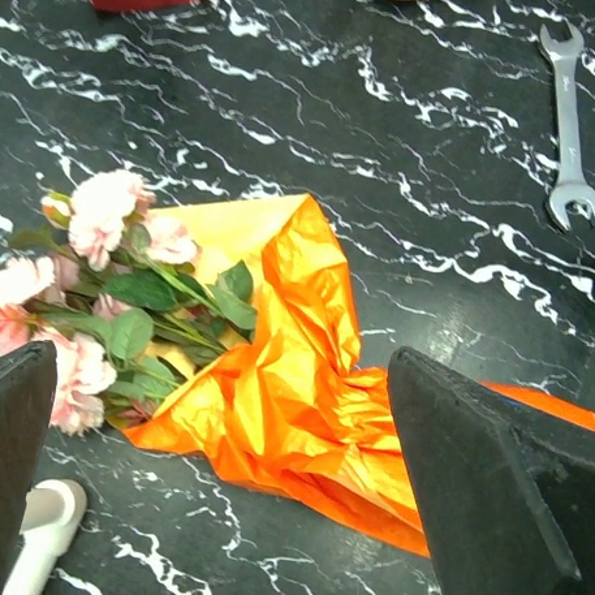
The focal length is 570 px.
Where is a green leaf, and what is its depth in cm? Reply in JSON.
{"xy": [139, 288], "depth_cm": 44.0}
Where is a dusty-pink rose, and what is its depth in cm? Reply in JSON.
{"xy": [175, 250], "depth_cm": 45.0}
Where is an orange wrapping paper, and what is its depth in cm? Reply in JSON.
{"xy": [281, 413], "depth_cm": 37.0}
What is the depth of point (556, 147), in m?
0.529
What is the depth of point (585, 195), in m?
0.508
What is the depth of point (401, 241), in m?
0.501
